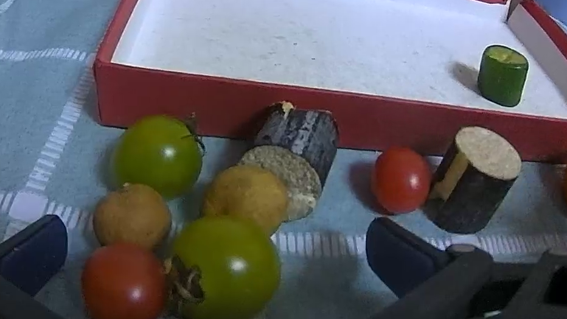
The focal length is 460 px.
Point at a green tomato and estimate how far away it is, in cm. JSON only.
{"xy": [157, 152], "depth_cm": 15.7}
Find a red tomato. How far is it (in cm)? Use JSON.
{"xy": [123, 282], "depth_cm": 11.9}
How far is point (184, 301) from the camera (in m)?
0.119
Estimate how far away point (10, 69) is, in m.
0.234
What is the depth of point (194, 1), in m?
0.311
